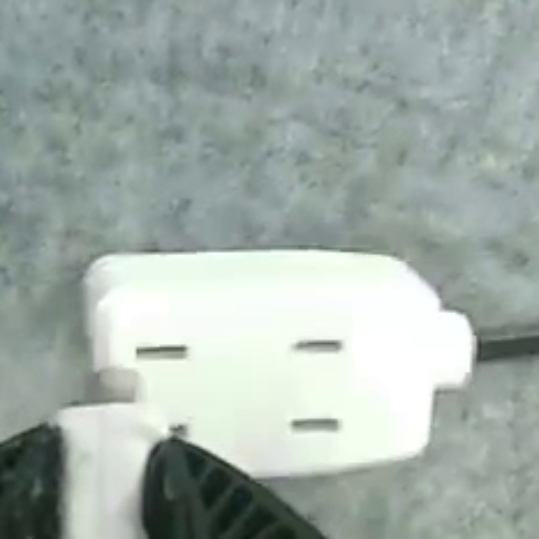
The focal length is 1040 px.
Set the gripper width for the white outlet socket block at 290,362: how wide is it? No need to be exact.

approx. 33mm

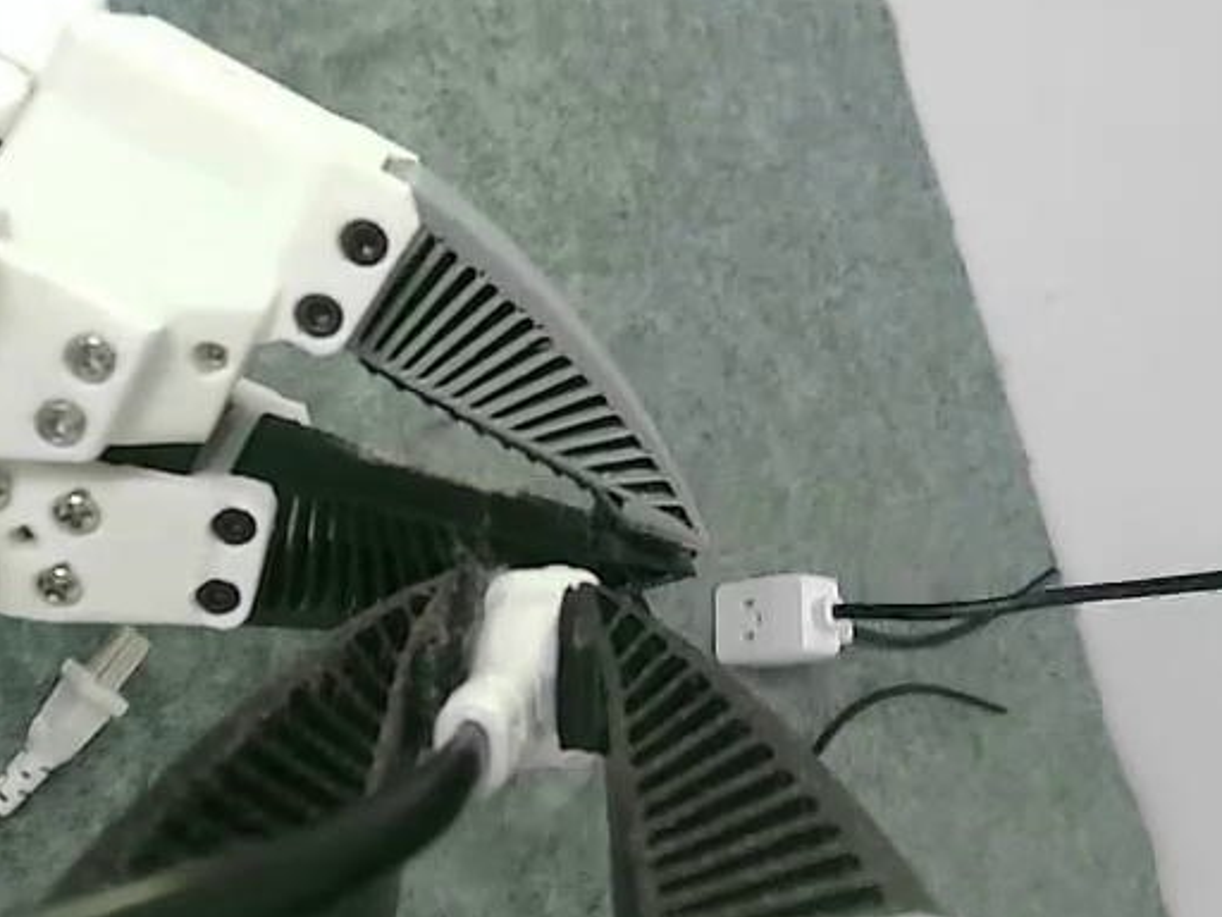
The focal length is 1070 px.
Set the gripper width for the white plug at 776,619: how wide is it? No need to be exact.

approx. 32mm

